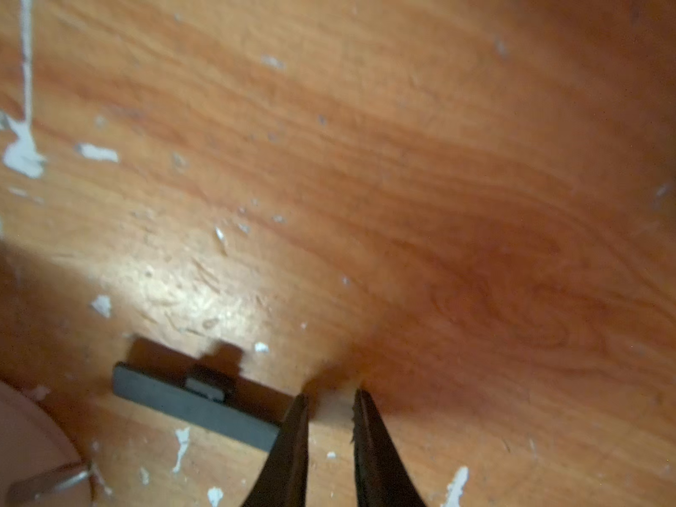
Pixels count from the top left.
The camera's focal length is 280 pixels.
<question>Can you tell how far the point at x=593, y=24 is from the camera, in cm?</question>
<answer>6.6</answer>
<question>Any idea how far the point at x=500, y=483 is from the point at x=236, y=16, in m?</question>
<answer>0.161</answer>
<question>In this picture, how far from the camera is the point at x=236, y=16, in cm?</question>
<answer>6.6</answer>
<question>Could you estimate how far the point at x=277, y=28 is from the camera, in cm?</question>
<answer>6.6</answer>
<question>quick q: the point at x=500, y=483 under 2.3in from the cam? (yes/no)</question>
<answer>No</answer>
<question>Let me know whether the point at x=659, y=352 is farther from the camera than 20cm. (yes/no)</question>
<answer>No</answer>
